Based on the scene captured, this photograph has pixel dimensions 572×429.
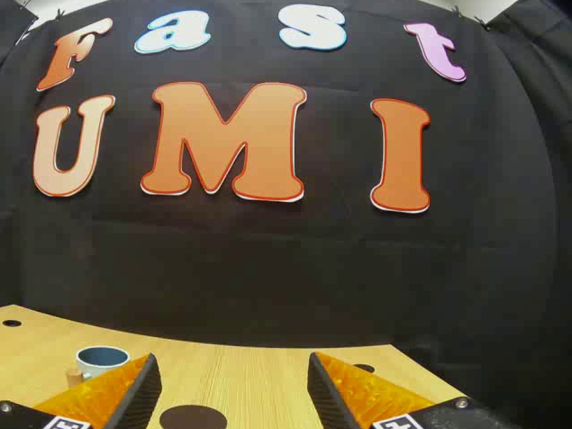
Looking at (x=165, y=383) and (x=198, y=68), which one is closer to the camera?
(x=165, y=383)

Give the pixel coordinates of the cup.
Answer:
(100,361)

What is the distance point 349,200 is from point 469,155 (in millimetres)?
371

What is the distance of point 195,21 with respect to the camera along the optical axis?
0.61 metres

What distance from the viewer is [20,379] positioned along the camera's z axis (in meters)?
0.22

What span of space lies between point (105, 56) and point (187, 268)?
71.9cm

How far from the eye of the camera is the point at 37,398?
0.646ft

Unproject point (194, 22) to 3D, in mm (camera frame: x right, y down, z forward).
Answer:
(-217, -624, 606)

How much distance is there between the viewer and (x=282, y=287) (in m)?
0.59

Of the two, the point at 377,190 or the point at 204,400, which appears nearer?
the point at 204,400

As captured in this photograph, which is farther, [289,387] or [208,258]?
[208,258]

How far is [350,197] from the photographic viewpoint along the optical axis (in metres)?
0.59

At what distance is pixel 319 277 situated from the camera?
0.59 meters

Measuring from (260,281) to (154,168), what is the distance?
0.36m

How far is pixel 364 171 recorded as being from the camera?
595mm

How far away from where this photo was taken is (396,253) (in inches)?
23.53

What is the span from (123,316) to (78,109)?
0.63m

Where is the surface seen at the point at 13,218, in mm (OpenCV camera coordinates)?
(-756, -6, 540)
